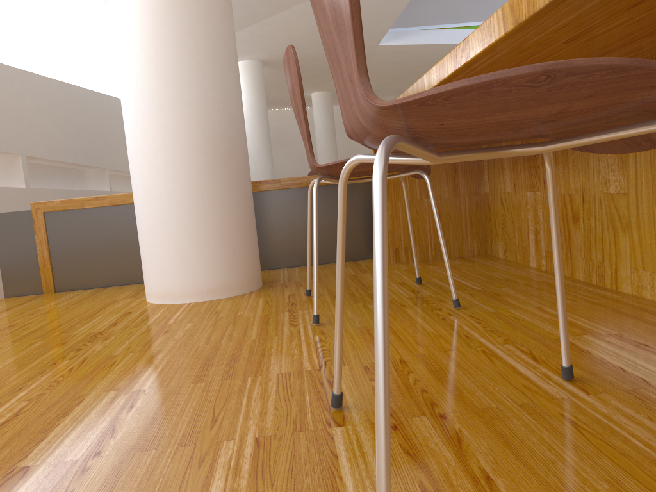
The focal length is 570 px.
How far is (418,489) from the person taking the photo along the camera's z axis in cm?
61

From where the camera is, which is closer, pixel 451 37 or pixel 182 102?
pixel 182 102

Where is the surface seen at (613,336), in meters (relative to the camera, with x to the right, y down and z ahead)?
(0.55, 0.17, 1.09)

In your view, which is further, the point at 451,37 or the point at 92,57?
the point at 451,37

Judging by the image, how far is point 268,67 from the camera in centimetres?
935

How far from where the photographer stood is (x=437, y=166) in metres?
2.38

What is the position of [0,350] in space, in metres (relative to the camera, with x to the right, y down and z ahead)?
(-0.85, 0.27, 1.48)

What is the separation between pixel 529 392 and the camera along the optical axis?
85 centimetres

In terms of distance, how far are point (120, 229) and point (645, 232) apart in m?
2.07

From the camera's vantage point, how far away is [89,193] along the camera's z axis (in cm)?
595

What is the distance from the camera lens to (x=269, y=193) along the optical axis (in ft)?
8.48

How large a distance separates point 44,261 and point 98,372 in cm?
157

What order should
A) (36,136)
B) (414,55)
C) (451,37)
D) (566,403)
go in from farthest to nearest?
(414,55) → (451,37) → (36,136) → (566,403)

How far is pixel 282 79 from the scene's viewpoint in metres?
10.3

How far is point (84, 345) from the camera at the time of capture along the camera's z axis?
1441 mm

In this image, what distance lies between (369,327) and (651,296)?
67 centimetres

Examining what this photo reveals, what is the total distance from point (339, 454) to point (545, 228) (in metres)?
1.38

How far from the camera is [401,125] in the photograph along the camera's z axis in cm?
51

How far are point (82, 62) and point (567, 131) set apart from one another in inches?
275

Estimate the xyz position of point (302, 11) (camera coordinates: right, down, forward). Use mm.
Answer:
(-318, -2949, 7135)

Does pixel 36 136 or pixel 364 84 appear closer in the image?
pixel 364 84

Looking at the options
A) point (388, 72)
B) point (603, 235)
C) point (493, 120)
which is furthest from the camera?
point (388, 72)

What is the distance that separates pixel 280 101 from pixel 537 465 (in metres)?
12.2
